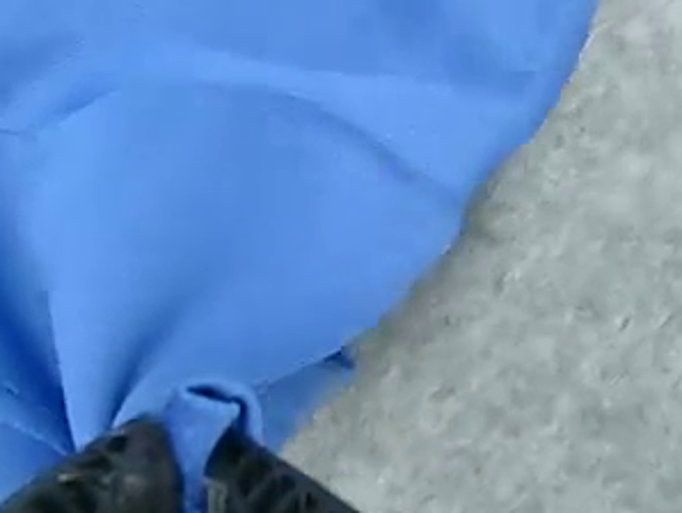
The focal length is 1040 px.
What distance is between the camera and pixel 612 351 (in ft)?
0.826

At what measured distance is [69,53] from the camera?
0.609 ft

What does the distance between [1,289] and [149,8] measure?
0.188 ft

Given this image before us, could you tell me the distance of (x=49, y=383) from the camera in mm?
183

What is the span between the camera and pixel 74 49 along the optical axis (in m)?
0.186

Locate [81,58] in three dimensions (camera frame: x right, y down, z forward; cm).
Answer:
(-4.7, -3.6, 18.6)

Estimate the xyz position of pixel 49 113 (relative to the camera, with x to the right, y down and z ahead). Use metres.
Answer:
(-0.052, -0.026, 0.184)

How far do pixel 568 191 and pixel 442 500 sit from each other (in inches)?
2.99

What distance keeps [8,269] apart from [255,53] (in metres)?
0.059

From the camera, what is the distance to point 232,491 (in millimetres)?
119

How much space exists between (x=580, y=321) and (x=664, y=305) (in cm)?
2.3

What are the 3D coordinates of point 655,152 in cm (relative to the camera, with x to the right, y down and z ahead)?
(7.2, -2.4, 24.9)

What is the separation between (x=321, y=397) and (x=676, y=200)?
0.320 ft

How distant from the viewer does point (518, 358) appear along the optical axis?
0.243m

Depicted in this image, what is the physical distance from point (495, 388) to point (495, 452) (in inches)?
0.60

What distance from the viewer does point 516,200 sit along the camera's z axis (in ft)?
0.778

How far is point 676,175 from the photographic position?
0.826 feet

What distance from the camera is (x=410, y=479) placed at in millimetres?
236
